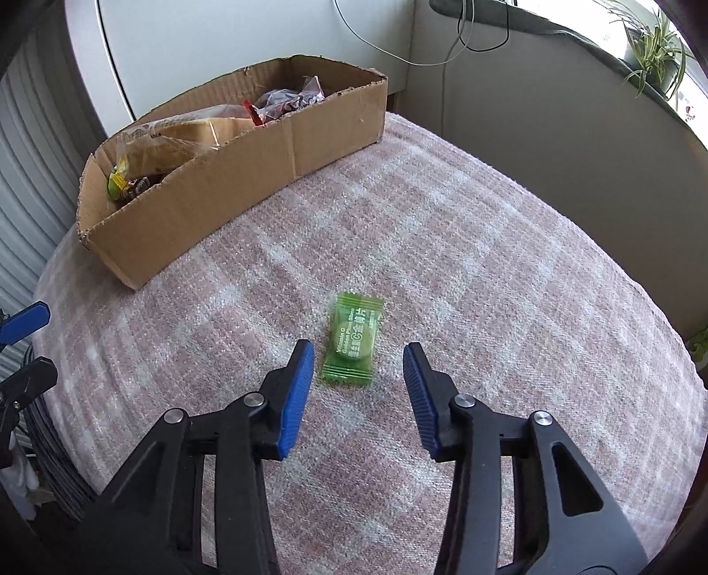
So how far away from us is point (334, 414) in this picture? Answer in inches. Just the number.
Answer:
4.7
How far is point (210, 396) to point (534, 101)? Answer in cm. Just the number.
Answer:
66.8
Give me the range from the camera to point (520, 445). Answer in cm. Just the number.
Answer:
6.0
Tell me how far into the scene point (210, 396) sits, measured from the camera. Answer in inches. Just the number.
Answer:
4.7
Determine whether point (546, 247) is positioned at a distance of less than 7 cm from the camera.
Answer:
no
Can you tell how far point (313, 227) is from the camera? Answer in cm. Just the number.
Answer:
17.6
